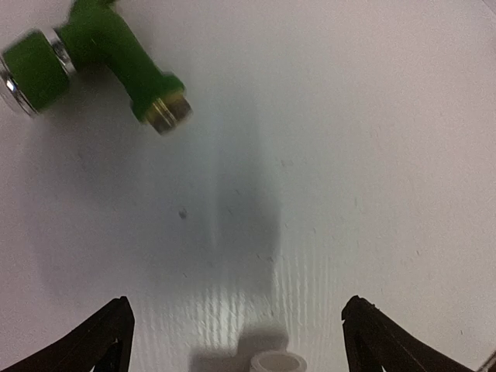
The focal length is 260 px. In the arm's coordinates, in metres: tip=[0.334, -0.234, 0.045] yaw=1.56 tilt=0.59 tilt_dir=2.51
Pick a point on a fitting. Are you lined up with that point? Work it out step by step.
Fitting: at (278, 362)
Spot straight below the gripper: (212, 278)
Offset right in the image ≈ 0.038 m
Offset up in the image ≈ -0.061 m
Image right, in the arm's axes = (cos(yaw), sin(yaw)) = (cos(1.56), sin(1.56)) = (0.011, 1.000)
Image up, in the arm's axes = (-sin(yaw), cos(yaw)) = (-1.000, 0.011)
Move = offset right × image right + offset up × image up = 0.038 × (0.011, 1.000) + (-0.061) × (-1.000, 0.011) = (0.061, 0.037) m
Target = tip + move = (0.334, -0.234) + (0.061, 0.037) = (0.395, -0.197) m
Length of the move = √(0.061² + 0.037²) = 0.071 m
Lined up (within 0.02 m)? 0.071 ≥ 0.02, so no
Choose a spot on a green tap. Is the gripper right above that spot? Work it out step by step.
Green tap: at (93, 58)
Spot straight below the gripper: (212, 278)
Offset right in the image ≈ -0.064 m
Offset up in the image ≈ 0.114 m
Image right, in the arm's axes = (cos(yaw), sin(yaw)) = (cos(1.56), sin(1.56)) = (0.011, 1.000)
Image up, in the arm's axes = (-sin(yaw), cos(yaw)) = (-1.000, 0.011)
Move = offset right × image right + offset up × image up = -0.064 × (0.011, 1.000) + 0.114 × (-1.000, 0.011) = (-0.115, -0.063) m
Target = tip + move = (0.334, -0.234) + (-0.115, -0.063) = (0.219, -0.297) m
Length of the move = √((-0.115)² + (-0.063)²) = 0.131 m
Lined up (within 0.02 m)? 0.131 ≥ 0.02, so no
